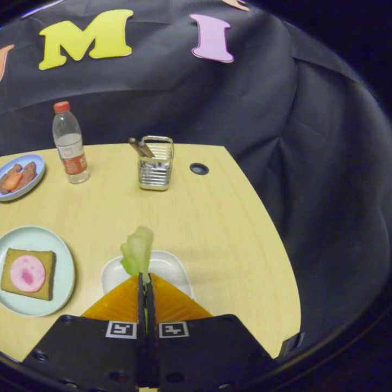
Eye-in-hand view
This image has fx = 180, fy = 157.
The camera depth at the wooden table at (208, 228) is 0.365 meters.
Relative to the camera, the point at (3, 219) sits at a depth of 0.215 meters.
Comparing how far the point at (85, 80) and the point at (39, 227) are from the camera, the nearer is the point at (39, 227).
Measured from the camera, the point at (85, 304) is 0.181 meters away.
From where the picture was taken, the point at (174, 203) is about 0.400 meters away.
The offset in depth of the point at (207, 134) relative to the point at (207, 85) is 0.182 meters.
